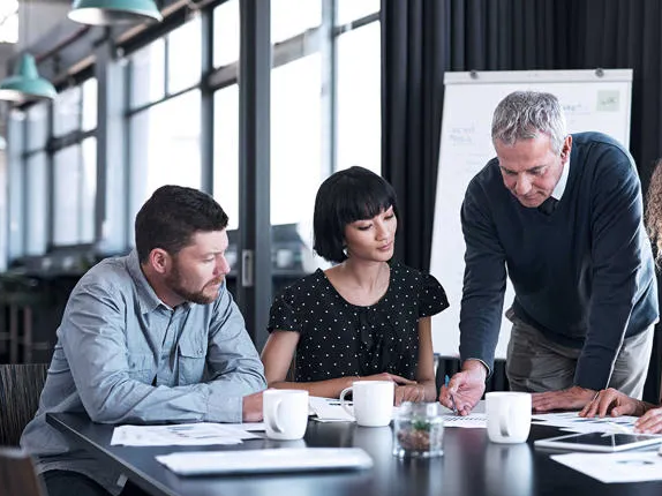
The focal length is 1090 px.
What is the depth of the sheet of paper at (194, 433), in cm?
173.1
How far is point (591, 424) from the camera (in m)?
1.903
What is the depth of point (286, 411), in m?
1.670
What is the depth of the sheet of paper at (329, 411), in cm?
205.6
